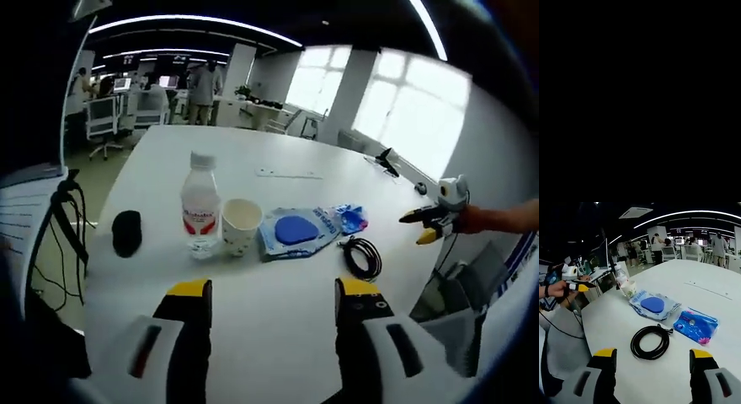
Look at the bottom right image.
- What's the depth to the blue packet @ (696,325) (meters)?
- 0.226 m.
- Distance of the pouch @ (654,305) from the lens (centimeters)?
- 35.1 cm.
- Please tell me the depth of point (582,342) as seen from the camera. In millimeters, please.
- 328 mm.
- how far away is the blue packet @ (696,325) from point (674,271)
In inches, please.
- 20.7 in.
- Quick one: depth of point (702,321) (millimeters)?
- 218 mm.
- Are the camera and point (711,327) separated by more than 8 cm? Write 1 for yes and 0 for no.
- 1
